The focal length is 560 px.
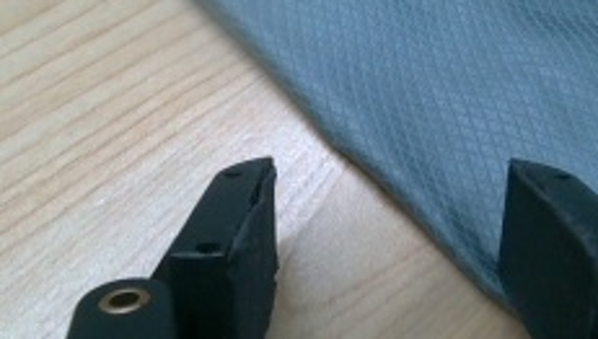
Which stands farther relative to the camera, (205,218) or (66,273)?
(66,273)

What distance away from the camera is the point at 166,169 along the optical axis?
0.122m

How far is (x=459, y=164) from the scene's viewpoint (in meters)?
0.119

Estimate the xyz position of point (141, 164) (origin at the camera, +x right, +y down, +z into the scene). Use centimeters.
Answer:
(-3.4, -0.1, 12.3)

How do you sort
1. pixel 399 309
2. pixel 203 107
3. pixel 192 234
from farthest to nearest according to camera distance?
pixel 203 107 → pixel 399 309 → pixel 192 234

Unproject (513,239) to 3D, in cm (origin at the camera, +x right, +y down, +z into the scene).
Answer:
(3.4, 1.1, 8.7)

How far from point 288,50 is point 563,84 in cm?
6.5

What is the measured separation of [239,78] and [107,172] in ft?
0.119

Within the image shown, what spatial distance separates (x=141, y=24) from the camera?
144 millimetres

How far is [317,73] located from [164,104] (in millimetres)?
36

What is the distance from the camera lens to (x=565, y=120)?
0.123 meters

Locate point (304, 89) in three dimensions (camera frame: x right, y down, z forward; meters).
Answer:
(0.001, -0.018, 0.130)

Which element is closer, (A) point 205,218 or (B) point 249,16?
(A) point 205,218

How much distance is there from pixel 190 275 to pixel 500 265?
0.063 metres

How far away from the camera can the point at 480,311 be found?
10.3 centimetres

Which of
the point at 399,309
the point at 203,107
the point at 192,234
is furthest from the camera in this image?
the point at 203,107

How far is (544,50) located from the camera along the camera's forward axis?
13.4 cm

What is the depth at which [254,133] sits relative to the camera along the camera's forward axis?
0.411 feet

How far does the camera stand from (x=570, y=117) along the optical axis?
0.124 m

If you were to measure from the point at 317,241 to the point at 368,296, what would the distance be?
1.5cm

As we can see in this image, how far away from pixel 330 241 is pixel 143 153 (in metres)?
0.045

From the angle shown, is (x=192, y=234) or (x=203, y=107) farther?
(x=203, y=107)

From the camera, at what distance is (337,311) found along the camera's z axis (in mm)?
104
